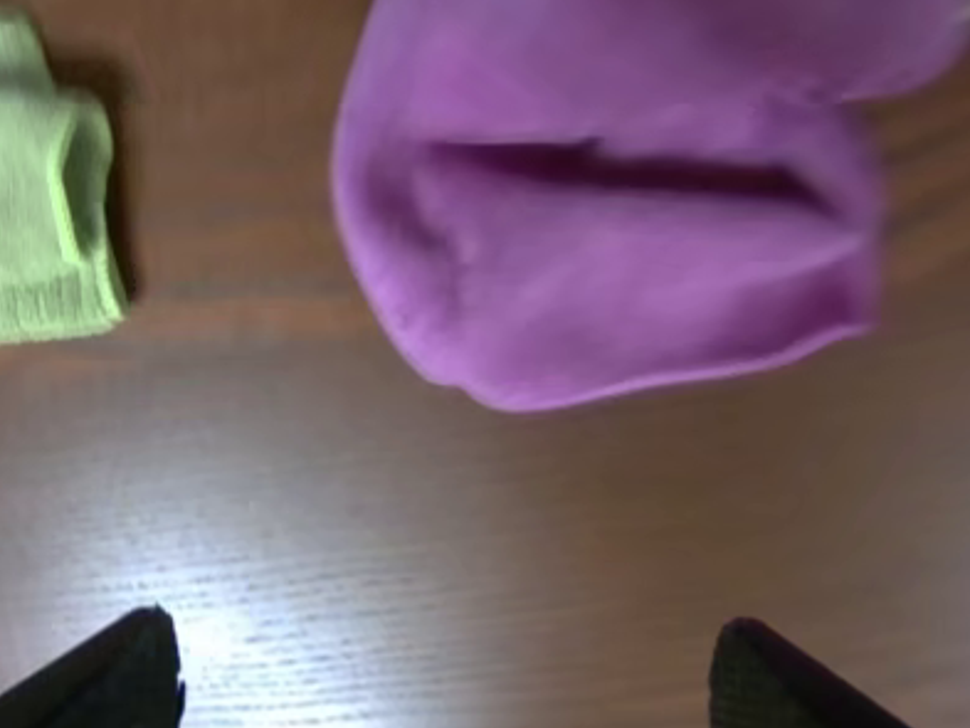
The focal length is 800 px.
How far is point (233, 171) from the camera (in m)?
0.268
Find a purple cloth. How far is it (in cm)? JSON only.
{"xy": [608, 178], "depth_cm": 23.7}
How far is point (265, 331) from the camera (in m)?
0.279
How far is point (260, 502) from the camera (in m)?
0.291
